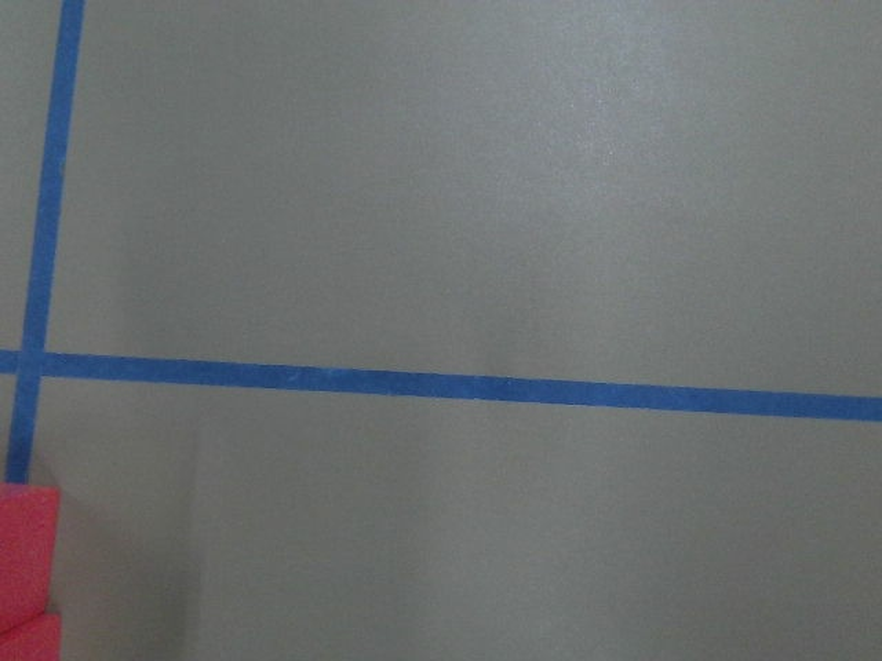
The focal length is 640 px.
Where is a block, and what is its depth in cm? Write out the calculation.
Position in the image: (29, 508)
Edge pixels: (29, 486), (29, 620)
Apparent size = 620 - 486 = 134 px
Actual size: about 5.2 cm
Depth = focal length * actual size / apparent size = 640 * 5.2 / 134 = 24.8 cm
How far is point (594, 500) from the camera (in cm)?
25.9
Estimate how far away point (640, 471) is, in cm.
26.1
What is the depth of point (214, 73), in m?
0.28
